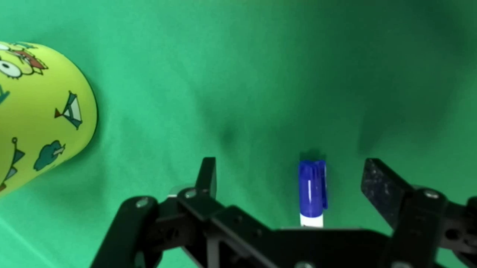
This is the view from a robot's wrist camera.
- In standard pixel coordinates, does the mug have a larger x-coordinate than the blue cap seen at (312,169)? Return JSON.
- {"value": "no"}
- If I flick the mug sideways toward whichever left-or-right border of the image is closest, does it go left or right? Return JSON.
- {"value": "left"}
